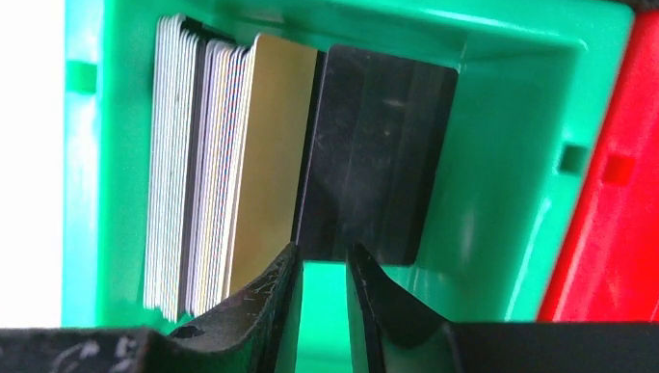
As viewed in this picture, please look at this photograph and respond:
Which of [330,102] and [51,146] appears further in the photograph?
[51,146]

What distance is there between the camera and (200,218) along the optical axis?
0.435ft

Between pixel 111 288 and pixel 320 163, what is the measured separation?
0.250 ft

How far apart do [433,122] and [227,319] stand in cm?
10.4

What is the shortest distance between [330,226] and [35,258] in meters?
0.131

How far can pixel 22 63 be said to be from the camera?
160mm

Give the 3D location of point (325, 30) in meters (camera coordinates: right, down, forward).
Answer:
(-0.001, -0.051, 0.136)

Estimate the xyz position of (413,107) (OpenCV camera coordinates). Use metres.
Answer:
(0.030, -0.028, 0.149)

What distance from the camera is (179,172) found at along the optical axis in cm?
12.8

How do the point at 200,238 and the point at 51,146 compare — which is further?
the point at 51,146

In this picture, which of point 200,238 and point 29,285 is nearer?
point 200,238

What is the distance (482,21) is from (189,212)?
0.326ft

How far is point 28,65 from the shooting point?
0.526ft

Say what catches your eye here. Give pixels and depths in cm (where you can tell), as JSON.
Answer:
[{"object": "credit cards", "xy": [218, 172], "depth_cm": 12.8}, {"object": "green bin", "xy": [525, 151]}]

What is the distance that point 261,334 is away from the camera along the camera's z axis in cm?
7.4

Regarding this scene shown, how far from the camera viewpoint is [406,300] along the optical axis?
0.303 ft

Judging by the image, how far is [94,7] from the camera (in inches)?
3.89

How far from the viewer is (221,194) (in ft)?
0.423
